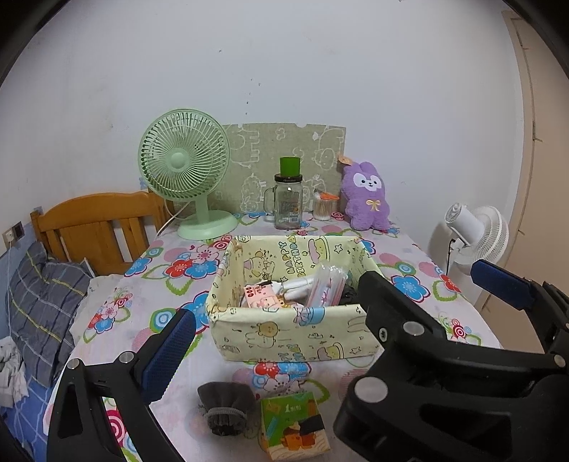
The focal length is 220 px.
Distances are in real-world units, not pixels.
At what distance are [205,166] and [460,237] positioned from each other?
0.847m

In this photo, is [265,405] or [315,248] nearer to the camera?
[265,405]

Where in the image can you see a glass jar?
(287, 201)

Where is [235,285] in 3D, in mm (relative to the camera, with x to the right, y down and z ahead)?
(-67, 74, 294)

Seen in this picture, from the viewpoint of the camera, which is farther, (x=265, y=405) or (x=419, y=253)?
(x=419, y=253)

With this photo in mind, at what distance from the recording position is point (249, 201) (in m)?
0.701

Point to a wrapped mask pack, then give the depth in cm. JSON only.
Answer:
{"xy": [325, 288], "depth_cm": 24.6}

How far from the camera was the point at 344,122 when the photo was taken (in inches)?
24.09

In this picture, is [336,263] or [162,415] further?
[336,263]

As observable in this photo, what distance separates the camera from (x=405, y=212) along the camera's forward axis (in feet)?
2.452

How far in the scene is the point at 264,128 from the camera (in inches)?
24.05

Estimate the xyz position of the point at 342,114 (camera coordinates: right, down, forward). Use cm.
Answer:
(17.5, -36.3, 60.0)

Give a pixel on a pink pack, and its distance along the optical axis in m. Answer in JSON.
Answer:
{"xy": [264, 300], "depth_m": 0.281}

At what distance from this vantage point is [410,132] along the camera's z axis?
622 millimetres

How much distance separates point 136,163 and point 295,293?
691mm

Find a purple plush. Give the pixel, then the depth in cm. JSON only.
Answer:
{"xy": [368, 196], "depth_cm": 58.3}

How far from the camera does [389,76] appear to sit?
53.9 cm

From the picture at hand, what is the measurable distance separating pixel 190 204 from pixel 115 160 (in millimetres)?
348

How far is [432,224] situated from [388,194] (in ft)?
0.892

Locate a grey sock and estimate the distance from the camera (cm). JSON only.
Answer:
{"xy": [226, 406], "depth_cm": 15.2}

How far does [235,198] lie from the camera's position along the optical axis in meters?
0.694

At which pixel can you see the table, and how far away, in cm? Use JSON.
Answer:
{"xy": [402, 255], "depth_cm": 46.7}

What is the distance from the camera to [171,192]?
0.454m
